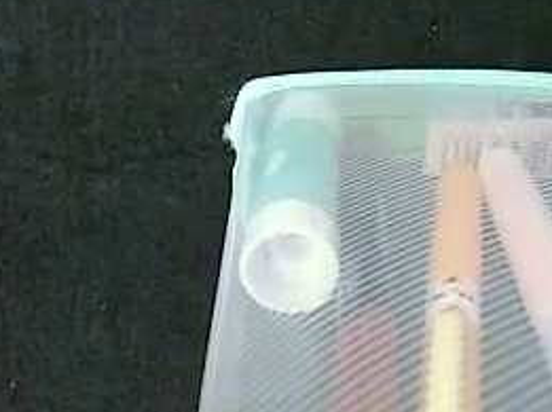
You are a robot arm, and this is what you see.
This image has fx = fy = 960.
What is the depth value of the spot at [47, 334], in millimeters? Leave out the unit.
240

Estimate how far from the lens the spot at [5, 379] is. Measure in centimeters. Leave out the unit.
23.9

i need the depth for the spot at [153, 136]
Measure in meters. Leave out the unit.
0.241

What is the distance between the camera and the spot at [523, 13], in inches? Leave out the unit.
9.5

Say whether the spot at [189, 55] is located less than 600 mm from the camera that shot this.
Yes

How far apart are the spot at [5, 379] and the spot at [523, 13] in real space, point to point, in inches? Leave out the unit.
6.2

